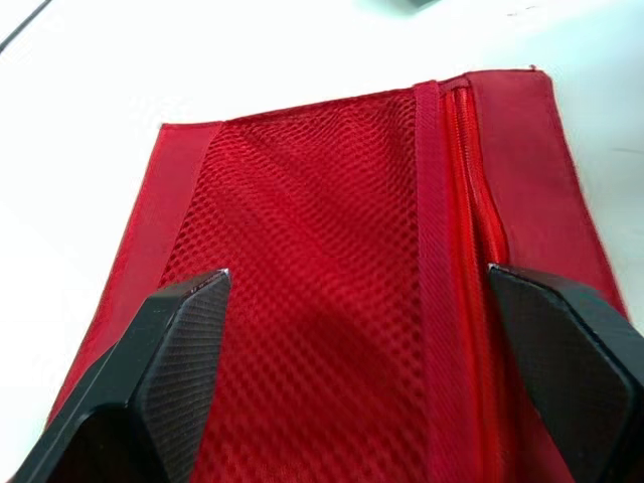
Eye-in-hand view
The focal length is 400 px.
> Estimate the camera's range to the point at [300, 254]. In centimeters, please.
roughly 12.3 centimeters
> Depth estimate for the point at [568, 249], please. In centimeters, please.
roughly 10.4 centimeters
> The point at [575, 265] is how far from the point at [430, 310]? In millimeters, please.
roughly 40 millimeters
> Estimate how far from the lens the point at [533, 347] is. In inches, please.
roughly 3.1 inches
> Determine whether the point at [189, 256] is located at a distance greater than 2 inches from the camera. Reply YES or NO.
YES
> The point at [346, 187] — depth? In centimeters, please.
roughly 13.3 centimeters
